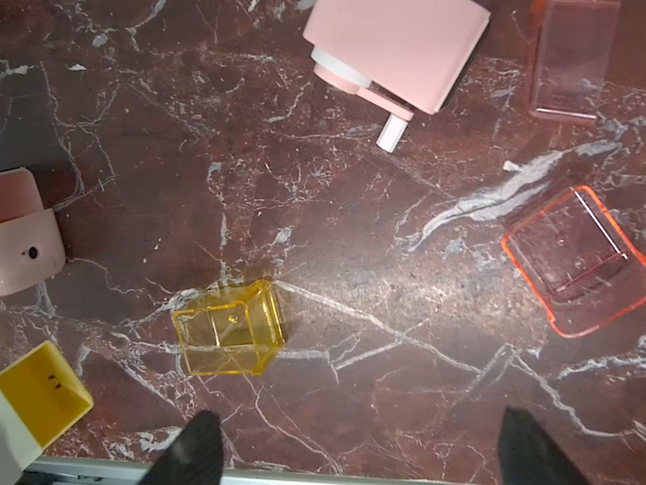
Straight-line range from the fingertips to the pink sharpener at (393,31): 6.3 in.
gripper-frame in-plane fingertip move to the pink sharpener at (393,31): Right 0.6 in, up 2.1 in.
